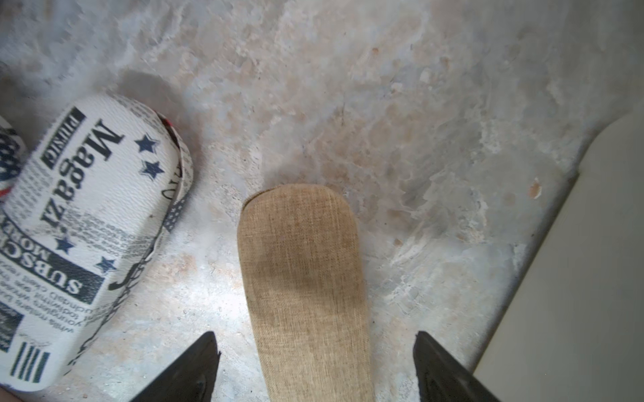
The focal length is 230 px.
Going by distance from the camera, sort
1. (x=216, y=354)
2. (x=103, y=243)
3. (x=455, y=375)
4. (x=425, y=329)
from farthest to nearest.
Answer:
(x=425, y=329) → (x=103, y=243) → (x=216, y=354) → (x=455, y=375)

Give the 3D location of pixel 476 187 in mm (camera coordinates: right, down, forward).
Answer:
(103, -15, 141)

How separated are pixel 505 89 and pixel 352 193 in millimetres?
105

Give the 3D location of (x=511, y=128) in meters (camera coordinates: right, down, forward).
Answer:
(0.120, -0.047, 0.135)

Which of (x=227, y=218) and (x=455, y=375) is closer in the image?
(x=455, y=375)

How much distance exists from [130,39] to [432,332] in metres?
0.25

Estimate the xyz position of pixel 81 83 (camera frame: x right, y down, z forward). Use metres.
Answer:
(-0.133, -0.070, 0.130)

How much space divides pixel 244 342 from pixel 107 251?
9.7 centimetres

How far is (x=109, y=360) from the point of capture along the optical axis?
160mm

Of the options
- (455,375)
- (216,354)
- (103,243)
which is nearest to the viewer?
(455,375)

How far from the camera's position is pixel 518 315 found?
0.454 ft

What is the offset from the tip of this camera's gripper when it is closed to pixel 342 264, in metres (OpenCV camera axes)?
(0.015, -0.025, 0.024)

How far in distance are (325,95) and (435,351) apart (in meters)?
0.13

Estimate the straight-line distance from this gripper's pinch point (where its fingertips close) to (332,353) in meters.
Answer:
0.04

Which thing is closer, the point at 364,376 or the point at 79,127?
the point at 79,127

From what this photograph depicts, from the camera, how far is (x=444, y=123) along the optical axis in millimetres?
135

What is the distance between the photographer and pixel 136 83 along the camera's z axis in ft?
0.43

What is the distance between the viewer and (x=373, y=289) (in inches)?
5.99

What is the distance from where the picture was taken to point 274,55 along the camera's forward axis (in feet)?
0.42

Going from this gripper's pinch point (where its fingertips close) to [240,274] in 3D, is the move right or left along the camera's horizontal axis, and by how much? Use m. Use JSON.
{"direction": "left", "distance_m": 0.048}

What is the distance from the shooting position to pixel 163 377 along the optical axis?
69 mm

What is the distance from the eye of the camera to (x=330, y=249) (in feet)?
0.39

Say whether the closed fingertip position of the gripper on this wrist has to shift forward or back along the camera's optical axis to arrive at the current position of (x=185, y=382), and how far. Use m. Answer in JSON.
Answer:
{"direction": "back", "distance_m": 0.024}

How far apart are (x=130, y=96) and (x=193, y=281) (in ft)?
0.36

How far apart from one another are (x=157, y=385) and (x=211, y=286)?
0.09m

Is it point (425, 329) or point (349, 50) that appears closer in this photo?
point (349, 50)

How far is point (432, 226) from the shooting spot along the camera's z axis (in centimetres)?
14.5
